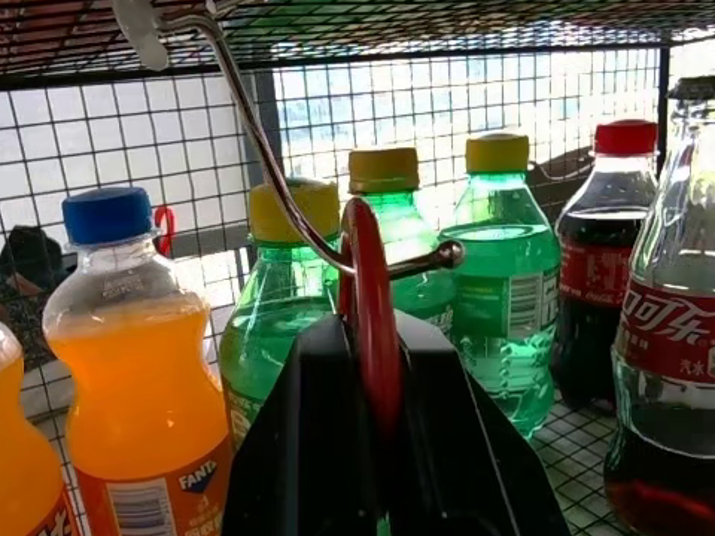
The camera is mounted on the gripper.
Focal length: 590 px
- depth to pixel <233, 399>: 19 cm
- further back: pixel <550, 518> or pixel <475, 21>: pixel <475, 21>
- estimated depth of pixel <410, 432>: 7 cm
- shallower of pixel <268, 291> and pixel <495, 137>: pixel <268, 291>
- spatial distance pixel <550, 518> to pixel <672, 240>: 21 cm
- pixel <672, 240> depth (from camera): 24 cm
